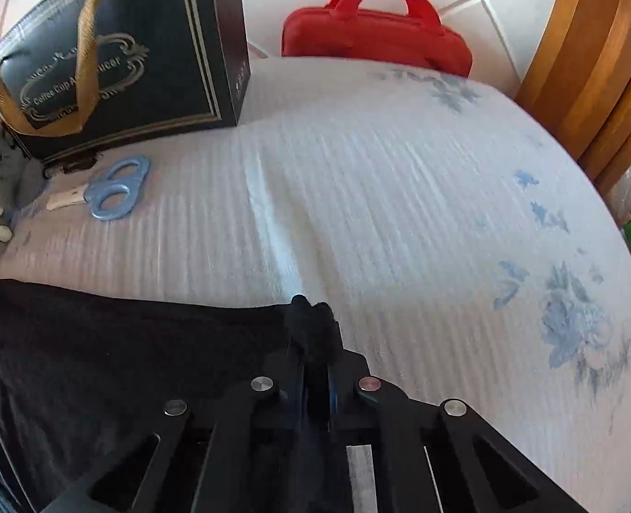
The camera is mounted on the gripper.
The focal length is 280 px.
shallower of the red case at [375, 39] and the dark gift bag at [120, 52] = The dark gift bag
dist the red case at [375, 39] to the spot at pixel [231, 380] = 0.41 m
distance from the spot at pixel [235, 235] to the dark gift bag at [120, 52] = 0.17 m
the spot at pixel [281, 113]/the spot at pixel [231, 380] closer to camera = The spot at pixel [231, 380]
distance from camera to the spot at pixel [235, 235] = 0.17 m
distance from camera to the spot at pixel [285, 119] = 0.22 m
